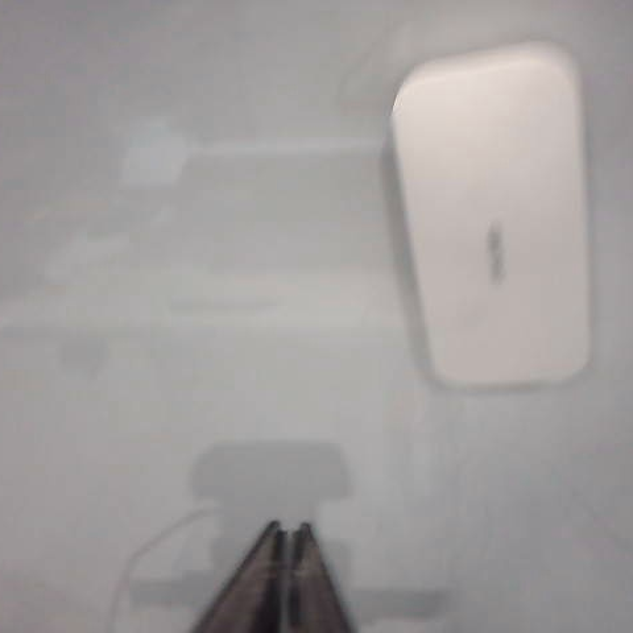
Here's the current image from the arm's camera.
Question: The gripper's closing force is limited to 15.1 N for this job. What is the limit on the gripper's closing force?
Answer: 15.1 N

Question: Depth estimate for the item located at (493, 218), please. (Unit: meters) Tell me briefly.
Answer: The depth is 0.229 m.

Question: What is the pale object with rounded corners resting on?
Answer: It is resting on a shiny grey surface.

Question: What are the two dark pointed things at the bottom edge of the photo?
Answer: The gripper's fingers.

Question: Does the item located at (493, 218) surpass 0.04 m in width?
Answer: yes

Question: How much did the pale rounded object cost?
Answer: Can't tell from the photo.

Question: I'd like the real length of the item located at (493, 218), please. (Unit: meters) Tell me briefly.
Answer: Roughly 0.135 m.

